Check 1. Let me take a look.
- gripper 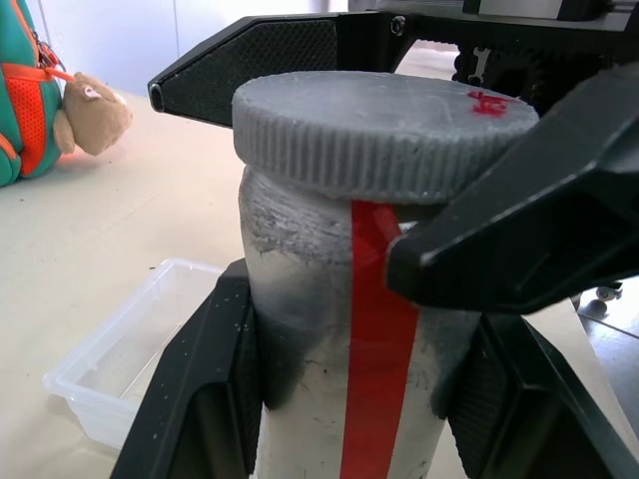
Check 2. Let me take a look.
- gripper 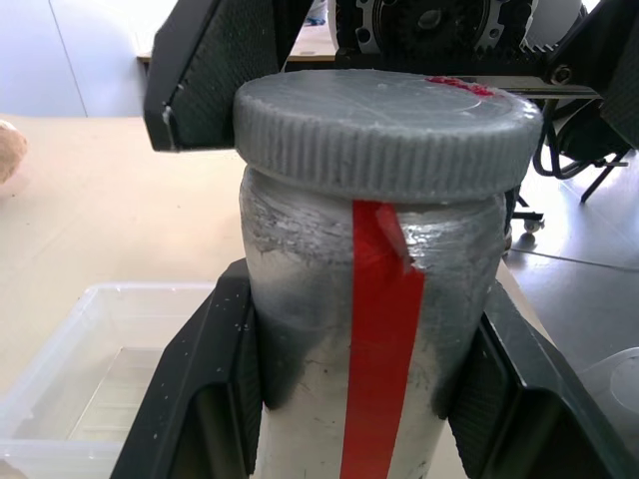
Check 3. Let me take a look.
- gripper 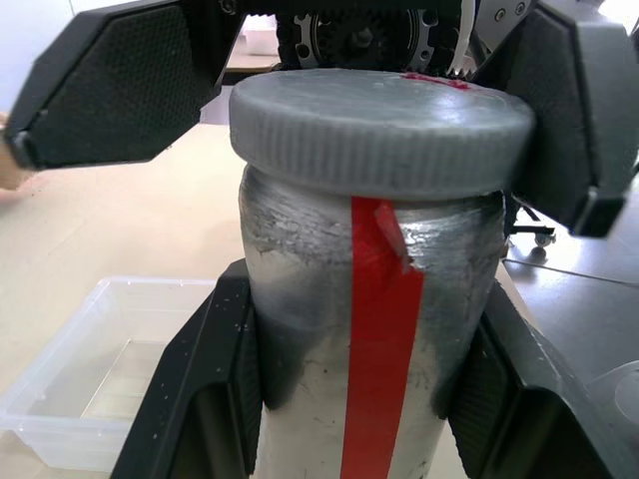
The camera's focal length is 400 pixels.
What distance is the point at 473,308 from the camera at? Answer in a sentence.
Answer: The depth is 0.062 meters.
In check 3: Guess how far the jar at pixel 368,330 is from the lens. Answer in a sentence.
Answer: It's about 0.059 meters away.
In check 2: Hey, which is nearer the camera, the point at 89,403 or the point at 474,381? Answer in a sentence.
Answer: The point at 474,381 is closer.
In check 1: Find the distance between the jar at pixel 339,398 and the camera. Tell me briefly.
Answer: Around 0.066 meters.
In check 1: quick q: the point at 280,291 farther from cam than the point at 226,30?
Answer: No
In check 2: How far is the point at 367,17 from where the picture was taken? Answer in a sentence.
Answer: It's 0.107 meters away.
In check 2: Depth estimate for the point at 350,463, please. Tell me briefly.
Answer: Estimated at 0.075 meters.
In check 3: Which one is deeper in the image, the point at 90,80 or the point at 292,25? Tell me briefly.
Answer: Probably the point at 292,25.
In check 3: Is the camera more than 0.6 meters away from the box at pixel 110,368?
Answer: No
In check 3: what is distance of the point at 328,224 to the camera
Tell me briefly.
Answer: 0.055 meters.
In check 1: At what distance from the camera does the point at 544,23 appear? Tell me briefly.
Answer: Depth: 0.082 meters.
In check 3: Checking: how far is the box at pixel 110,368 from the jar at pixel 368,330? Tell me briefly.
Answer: ~0.243 meters
